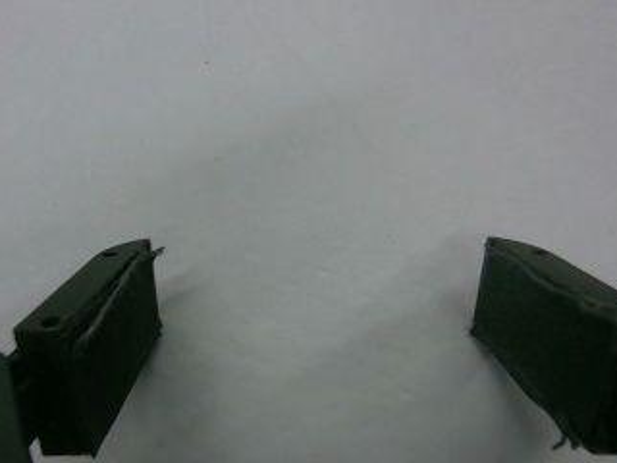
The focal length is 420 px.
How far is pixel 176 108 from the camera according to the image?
13.2 cm

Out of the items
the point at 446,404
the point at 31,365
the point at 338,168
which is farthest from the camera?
the point at 338,168

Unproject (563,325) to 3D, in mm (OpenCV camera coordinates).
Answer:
(41, 15, 70)

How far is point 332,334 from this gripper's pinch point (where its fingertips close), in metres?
0.021

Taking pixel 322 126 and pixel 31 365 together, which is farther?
pixel 322 126

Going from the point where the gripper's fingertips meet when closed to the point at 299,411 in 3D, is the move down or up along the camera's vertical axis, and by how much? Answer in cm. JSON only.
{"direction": "down", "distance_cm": 3.4}

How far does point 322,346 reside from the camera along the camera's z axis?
10.2cm

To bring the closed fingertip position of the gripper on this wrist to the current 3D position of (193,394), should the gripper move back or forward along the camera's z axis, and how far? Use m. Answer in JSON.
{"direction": "back", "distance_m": 0.018}

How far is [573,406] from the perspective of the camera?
0.224 feet

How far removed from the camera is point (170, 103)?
13.3 centimetres

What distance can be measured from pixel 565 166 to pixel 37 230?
0.508ft

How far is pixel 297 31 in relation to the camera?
15.0 centimetres

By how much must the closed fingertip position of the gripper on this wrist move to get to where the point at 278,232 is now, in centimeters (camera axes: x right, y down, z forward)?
(-1.1, -0.7, 0.1)

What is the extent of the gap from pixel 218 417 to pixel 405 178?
82 mm

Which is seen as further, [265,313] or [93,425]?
[265,313]

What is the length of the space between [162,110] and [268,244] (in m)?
0.058

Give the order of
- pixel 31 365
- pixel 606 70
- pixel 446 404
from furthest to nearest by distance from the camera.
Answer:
pixel 606 70
pixel 446 404
pixel 31 365

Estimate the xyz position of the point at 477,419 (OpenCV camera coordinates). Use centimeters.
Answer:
(3.8, 4.3, 9.7)

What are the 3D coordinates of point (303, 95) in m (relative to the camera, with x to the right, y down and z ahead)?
(-0.002, -0.045, 0.137)

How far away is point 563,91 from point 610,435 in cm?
11.8

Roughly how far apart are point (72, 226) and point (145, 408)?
0.054m

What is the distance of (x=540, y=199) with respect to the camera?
12.5cm

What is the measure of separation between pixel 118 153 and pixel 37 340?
0.266 ft

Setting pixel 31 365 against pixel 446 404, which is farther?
pixel 446 404

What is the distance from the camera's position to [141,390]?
0.312 feet

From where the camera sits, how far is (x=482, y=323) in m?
0.101

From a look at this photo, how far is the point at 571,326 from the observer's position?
0.068 metres
